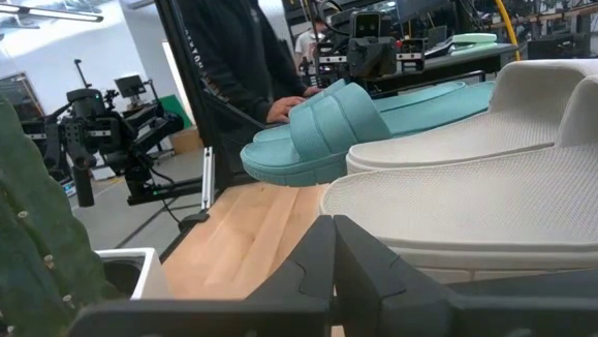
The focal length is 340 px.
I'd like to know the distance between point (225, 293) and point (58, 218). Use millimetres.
252 mm
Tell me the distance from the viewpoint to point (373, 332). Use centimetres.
6.7 cm
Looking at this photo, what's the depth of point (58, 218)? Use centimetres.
21.4 cm
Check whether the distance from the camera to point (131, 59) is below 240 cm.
no
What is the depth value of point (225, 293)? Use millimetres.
423 mm
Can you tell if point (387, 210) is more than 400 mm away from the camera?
no
